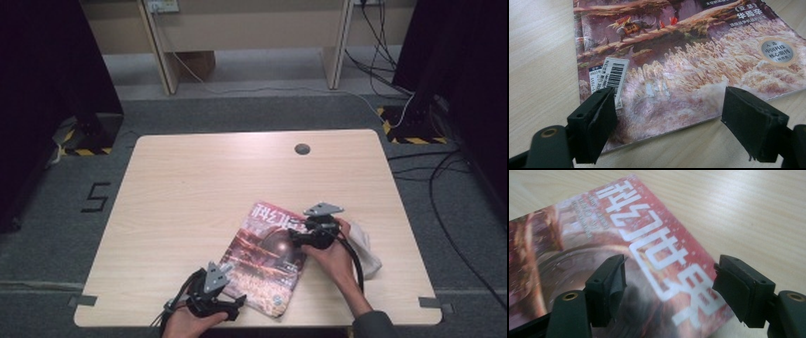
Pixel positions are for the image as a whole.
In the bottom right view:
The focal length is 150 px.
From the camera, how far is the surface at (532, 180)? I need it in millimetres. Approximately 200 millimetres
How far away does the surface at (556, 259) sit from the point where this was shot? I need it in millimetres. Approximately 129 millimetres
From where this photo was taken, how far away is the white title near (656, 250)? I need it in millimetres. Approximately 130 millimetres
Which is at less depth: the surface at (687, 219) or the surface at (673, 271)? The surface at (673, 271)
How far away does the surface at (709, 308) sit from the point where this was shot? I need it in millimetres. Approximately 107 millimetres
